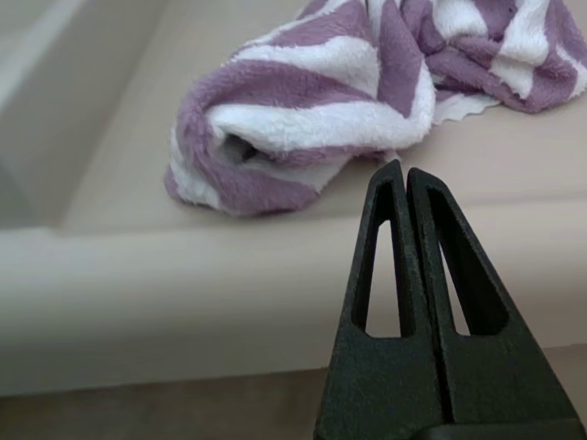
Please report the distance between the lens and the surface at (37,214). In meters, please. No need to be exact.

around 0.23 m

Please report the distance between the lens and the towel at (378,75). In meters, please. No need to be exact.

around 0.25 m

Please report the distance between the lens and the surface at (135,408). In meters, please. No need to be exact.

around 1.00 m

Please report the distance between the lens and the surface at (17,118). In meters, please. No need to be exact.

around 0.22 m

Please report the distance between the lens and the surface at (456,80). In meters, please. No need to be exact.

around 0.27 m

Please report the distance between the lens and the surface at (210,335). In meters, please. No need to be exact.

around 0.23 m

